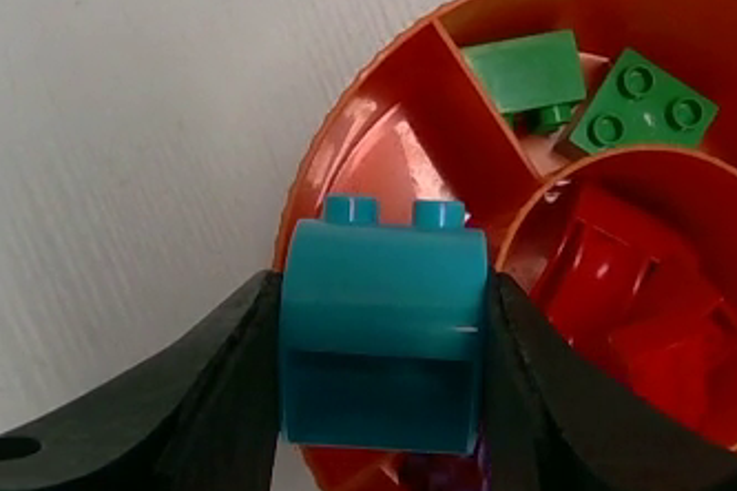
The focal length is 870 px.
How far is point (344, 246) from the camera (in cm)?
13.9
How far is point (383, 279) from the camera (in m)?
0.136
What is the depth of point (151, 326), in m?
0.271
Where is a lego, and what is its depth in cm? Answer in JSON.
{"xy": [383, 299], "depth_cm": 13.5}
